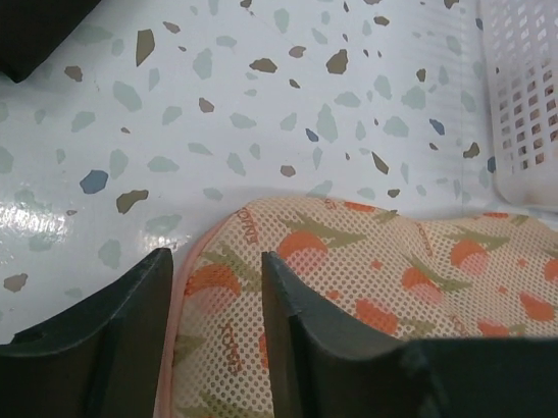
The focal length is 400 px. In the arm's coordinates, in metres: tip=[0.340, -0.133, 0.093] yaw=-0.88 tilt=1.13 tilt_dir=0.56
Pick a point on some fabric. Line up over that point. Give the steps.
Fabric: at (472, 275)
Where the gripper would land: (194, 272)
Error right in the picture ~ 0.163 m
Error up in the picture ~ 0.001 m
Picture right, in the arm's axes = (cos(yaw), sin(yaw)) = (cos(-0.88), sin(-0.88)) = (0.637, -0.771)
Picture up, in the arm's axes = (-sin(yaw), cos(yaw)) = (0.771, 0.637)
Move = error right * picture right + error up * picture up = 0.163 * (0.637, -0.771) + 0.001 * (0.771, 0.637) = (0.105, -0.125) m
Goal = tip + move = (0.340, -0.133) + (0.105, -0.125) = (0.445, -0.258) m
Length of the move = sqrt(0.105**2 + (-0.125)**2) = 0.163 m
Lined up to begin with (within 0.02 m)? 0.163 >= 0.02, so no
